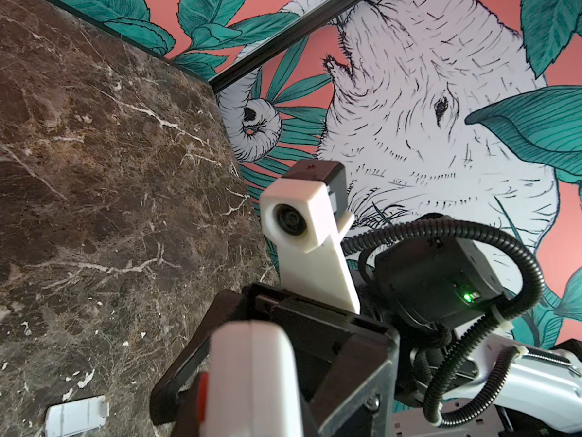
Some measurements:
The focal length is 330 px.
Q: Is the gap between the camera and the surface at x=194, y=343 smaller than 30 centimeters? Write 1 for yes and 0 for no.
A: 1
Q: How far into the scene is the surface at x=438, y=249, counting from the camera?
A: 23.6 centimeters
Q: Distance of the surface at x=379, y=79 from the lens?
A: 80.0 centimeters
